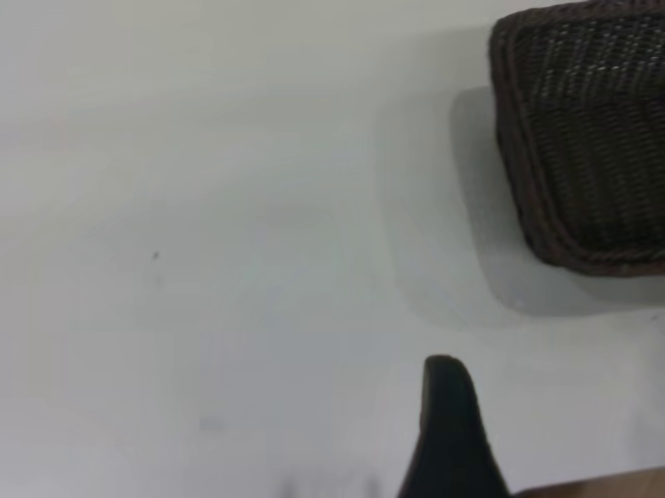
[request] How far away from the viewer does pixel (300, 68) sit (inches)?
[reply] 21.5in
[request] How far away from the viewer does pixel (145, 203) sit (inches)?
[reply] 19.6in
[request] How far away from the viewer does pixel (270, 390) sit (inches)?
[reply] 17.7in
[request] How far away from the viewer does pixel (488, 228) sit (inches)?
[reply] 19.7in
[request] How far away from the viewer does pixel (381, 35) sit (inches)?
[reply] 22.1in
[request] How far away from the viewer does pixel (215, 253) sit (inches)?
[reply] 19.1in
